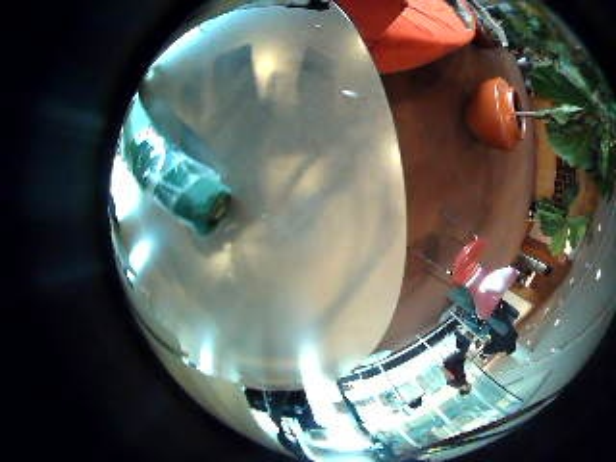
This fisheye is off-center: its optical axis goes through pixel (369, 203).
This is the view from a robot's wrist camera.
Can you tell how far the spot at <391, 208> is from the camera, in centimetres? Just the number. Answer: 9.2
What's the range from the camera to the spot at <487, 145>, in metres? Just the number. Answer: 1.042
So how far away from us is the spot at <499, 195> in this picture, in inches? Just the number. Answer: 67.7
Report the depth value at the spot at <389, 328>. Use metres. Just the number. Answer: 1.532
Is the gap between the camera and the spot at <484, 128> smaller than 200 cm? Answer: Yep
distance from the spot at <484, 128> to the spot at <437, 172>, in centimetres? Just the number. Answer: 55.1
